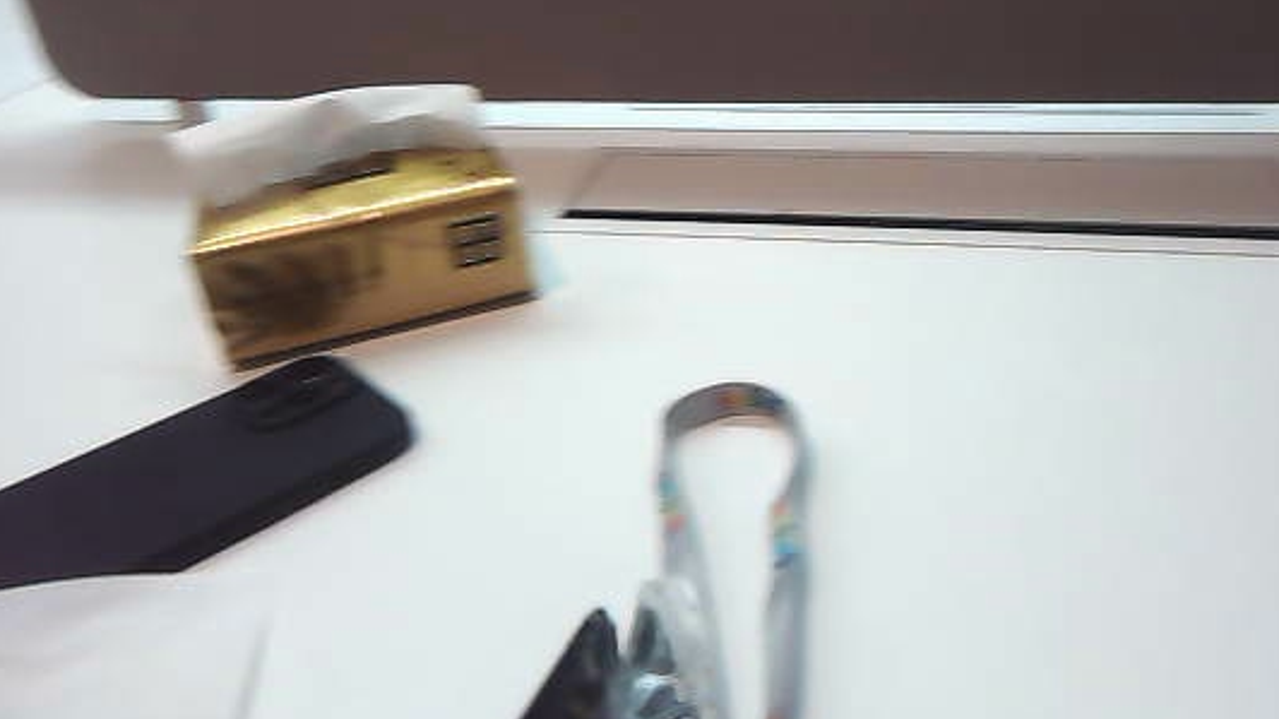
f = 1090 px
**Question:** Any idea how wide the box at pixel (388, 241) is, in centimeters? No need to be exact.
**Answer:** approx. 8 cm

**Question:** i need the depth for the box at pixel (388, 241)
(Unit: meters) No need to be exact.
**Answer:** approx. 0.47 m

